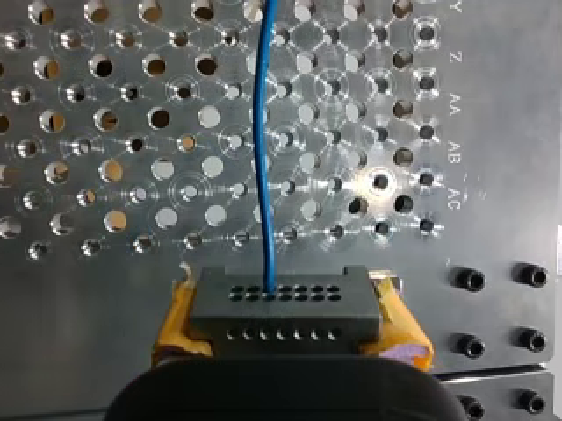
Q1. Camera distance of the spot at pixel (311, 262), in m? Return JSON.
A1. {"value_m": 0.224}

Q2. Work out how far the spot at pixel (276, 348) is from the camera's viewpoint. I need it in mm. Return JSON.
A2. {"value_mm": 107}

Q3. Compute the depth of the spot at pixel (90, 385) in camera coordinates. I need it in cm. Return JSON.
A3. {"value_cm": 21.6}

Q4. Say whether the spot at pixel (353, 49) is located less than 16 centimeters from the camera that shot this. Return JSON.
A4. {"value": false}

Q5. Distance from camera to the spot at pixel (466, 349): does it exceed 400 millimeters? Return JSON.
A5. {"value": false}

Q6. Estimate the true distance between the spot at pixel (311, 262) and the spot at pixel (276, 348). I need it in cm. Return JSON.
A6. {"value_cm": 11.7}

